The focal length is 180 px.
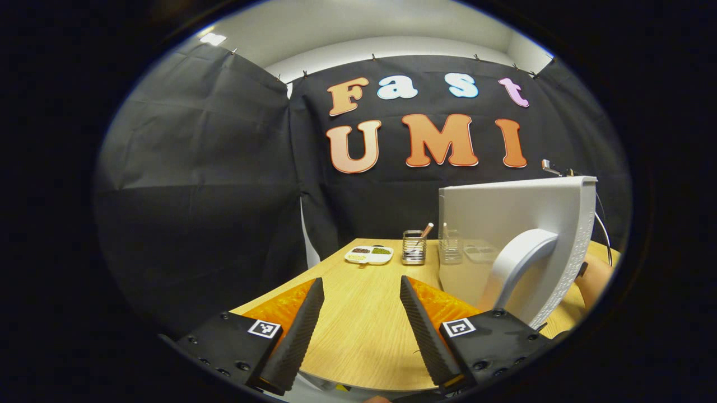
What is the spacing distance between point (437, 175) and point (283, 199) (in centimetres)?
80.6

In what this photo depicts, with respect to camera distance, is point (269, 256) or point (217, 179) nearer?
point (217, 179)

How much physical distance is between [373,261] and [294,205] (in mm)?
631

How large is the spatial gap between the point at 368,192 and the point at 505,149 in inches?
31.70

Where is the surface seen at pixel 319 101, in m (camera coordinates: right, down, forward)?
(-0.253, -0.772, 0.979)

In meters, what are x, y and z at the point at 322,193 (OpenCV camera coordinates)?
(-0.215, -0.072, 1.075)

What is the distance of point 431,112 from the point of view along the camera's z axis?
78.2 cm

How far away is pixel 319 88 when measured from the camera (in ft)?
3.240

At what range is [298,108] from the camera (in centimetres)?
101.8

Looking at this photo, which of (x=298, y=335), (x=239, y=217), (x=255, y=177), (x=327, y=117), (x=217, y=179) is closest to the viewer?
(x=298, y=335)

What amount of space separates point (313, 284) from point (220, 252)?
0.669 metres

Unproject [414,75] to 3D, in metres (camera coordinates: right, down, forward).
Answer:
(0.350, -0.896, 0.781)

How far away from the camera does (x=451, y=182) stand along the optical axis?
78.8 cm

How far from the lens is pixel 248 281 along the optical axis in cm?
64.7

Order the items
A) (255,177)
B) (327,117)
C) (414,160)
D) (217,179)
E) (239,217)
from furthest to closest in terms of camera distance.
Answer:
(327,117) → (414,160) → (255,177) → (239,217) → (217,179)

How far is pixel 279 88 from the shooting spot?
3.079 feet

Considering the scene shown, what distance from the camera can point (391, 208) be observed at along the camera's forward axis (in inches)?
36.12

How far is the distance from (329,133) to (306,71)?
2.618 feet

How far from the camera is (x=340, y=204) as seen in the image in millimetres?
1015

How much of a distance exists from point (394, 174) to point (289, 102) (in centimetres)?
96.6

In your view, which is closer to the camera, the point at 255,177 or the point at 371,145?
the point at 255,177

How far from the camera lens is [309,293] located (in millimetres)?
115
